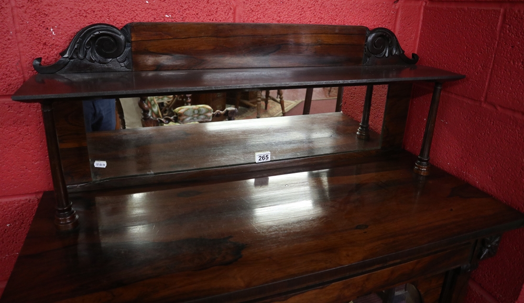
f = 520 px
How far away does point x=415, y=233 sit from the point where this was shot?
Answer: ~45.7 inches
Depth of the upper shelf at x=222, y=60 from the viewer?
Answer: ~49.4 inches
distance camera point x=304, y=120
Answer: ~57.4 inches
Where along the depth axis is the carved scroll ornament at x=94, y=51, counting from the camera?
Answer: ~45.6 inches
